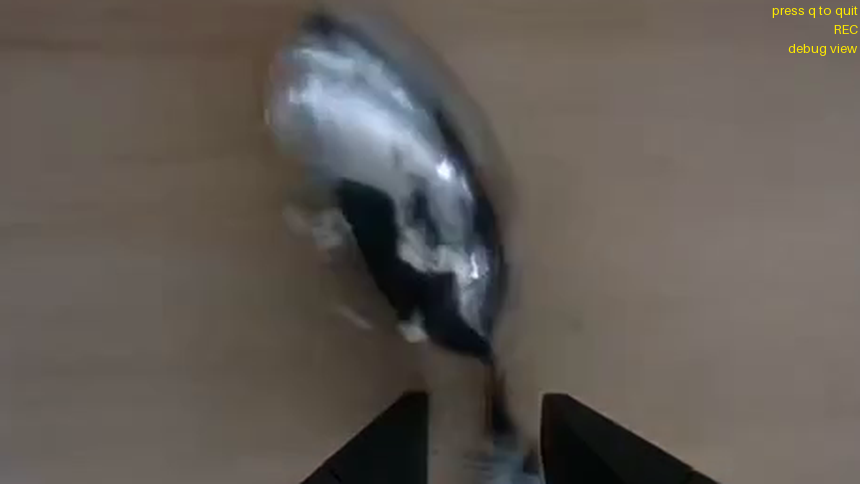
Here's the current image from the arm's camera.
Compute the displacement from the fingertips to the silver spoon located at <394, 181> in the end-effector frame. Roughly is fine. Left 0.02 m; up 0.04 m; back 0.01 m
